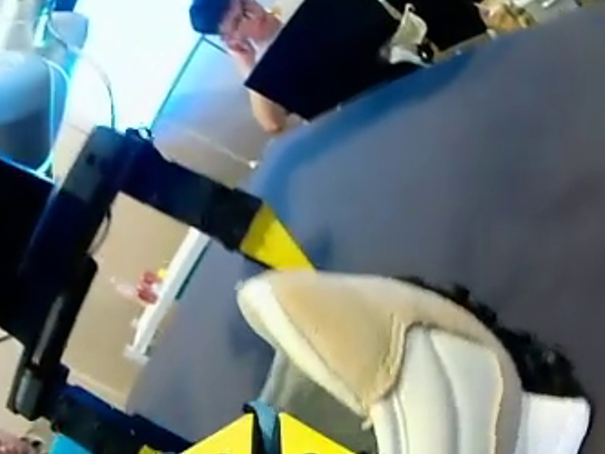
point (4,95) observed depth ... 20.9 centimeters.
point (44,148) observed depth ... 26.9 centimeters.
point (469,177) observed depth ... 24.6 centimeters.
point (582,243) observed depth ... 14.5 centimeters.
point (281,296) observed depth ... 8.7 centimeters.
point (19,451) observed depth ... 107.5 centimeters.
